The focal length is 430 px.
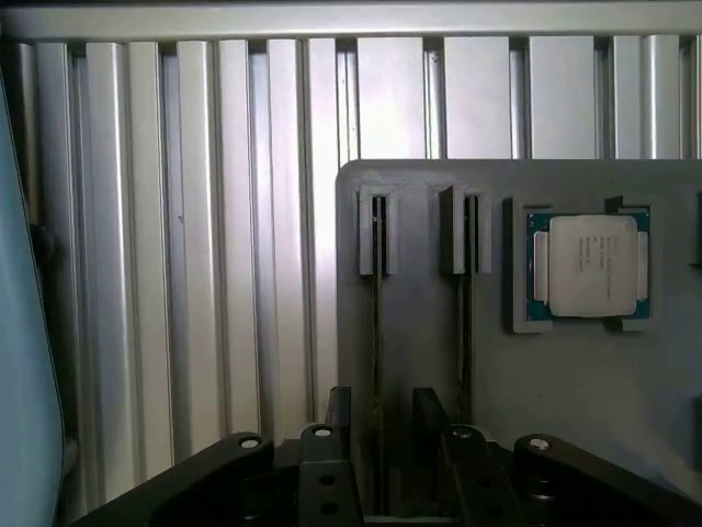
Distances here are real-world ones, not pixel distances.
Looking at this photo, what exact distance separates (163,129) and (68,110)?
4.2 centimetres

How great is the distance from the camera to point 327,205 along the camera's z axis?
19.2 centimetres

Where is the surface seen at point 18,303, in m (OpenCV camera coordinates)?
(-0.120, 0.013, 0.155)

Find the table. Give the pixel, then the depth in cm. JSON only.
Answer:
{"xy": [219, 275], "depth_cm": 19.3}

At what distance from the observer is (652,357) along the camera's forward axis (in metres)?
0.192

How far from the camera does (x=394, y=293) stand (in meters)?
0.189

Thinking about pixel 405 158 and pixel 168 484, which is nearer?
pixel 168 484

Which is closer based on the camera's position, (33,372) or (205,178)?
(33,372)

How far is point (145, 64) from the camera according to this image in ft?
0.620

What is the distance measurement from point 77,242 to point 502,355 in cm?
19.6

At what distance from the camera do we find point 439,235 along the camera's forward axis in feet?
0.617

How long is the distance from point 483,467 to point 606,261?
126 mm

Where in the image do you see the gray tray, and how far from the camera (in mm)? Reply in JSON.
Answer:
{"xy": [570, 384], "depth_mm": 192}

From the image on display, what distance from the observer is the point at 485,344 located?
0.190 metres

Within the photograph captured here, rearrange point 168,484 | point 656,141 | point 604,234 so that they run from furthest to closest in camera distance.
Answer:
point 656,141 → point 604,234 → point 168,484

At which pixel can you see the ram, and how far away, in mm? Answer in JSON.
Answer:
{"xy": [377, 313], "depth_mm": 186}

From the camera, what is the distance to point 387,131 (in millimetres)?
193

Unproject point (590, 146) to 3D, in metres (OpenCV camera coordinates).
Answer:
(0.110, -0.056, 0.195)

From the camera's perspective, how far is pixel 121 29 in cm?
18.8

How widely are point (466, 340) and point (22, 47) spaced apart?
0.231m

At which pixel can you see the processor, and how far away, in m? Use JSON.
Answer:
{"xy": [589, 267], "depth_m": 0.177}
